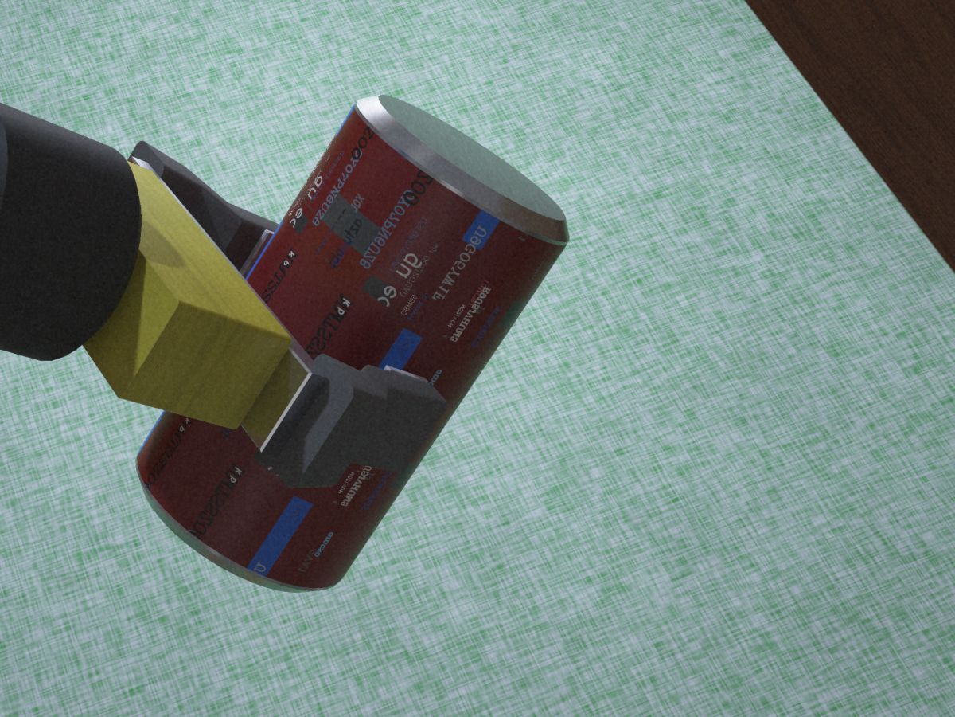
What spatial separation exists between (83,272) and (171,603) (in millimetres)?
444

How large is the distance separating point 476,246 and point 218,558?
10.6cm

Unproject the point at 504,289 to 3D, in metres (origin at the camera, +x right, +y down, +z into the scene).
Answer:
(0.007, -0.017, 0.433)

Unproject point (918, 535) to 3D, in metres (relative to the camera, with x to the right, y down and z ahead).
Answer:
(0.209, 0.084, 0.815)

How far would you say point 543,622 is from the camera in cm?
78.6

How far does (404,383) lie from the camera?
42.0cm

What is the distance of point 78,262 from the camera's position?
37.0 centimetres

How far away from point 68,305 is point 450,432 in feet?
1.588

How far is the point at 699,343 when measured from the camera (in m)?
0.883

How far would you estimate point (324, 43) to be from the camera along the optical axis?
1.015 metres

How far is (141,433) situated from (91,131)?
213 mm

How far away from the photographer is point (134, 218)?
38.0 centimetres

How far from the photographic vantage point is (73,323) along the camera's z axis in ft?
1.239

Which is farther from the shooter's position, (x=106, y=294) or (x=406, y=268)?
(x=406, y=268)

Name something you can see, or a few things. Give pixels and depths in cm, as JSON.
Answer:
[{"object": "can", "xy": [360, 291], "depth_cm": 42.5}]

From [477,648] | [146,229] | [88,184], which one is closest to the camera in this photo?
[88,184]

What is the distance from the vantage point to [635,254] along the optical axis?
36.17 inches

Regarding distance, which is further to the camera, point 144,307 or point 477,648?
point 477,648
